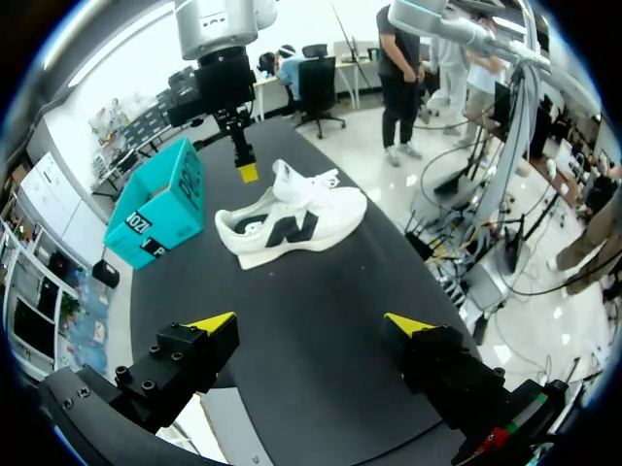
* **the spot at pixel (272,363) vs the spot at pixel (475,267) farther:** the spot at pixel (475,267)
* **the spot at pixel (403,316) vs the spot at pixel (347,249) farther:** the spot at pixel (347,249)
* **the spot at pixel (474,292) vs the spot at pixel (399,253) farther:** the spot at pixel (474,292)
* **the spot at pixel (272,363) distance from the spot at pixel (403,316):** 22.7 centimeters
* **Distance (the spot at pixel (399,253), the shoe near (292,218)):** 21.0 centimeters
